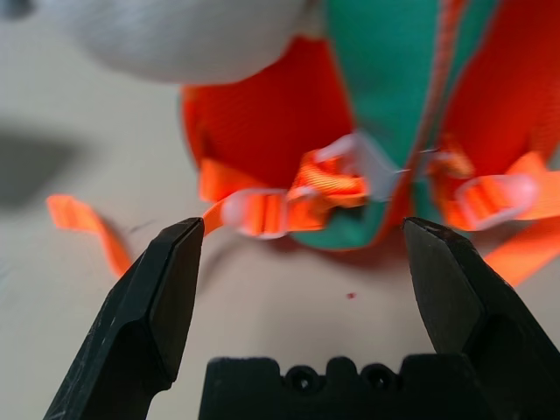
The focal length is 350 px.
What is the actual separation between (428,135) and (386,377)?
94mm

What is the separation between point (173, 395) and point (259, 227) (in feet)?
0.347

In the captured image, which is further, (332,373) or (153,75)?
(153,75)

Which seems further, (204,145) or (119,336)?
(204,145)

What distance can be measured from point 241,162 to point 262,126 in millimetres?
33

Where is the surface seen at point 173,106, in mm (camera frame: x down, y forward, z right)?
(-107, 357, -105)

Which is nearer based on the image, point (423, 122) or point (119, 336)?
point (119, 336)

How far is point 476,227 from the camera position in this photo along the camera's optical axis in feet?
0.625

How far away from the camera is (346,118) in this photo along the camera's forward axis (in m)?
0.173

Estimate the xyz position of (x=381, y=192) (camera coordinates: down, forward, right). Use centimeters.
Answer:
(-0.7, 14.0, 4.3)

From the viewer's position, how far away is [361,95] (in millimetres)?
132

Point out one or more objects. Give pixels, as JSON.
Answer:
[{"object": "orange straps", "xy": [289, 197]}]

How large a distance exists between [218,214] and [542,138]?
7.63 inches

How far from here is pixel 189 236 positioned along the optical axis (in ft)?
0.364

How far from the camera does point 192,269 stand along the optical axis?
114 mm

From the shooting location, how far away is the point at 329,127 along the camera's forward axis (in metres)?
0.179

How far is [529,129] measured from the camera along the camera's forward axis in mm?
191

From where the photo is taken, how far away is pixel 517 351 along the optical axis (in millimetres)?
68
